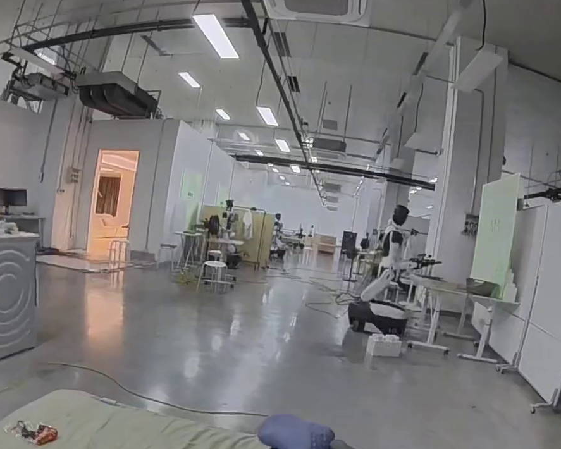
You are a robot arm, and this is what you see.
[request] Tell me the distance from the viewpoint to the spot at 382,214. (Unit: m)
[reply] 7.12
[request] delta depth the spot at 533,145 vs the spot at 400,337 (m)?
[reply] 2.10
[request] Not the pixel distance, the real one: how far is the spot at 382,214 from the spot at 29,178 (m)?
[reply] 7.27
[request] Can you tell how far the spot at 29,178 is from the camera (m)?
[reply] 6.26
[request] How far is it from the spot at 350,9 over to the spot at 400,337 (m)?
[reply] 3.48
